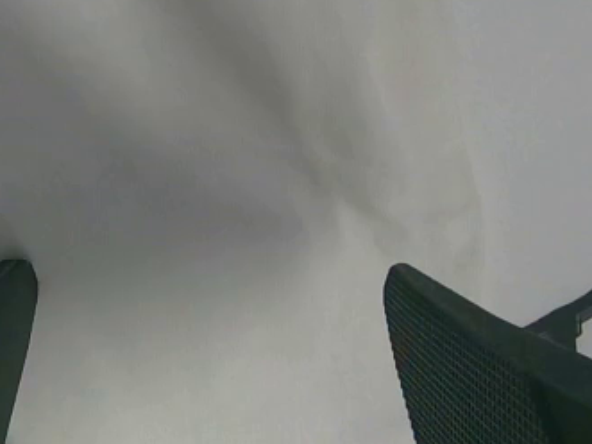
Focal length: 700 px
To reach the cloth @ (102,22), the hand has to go left.
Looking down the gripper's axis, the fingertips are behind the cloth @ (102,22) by 3 centimetres.
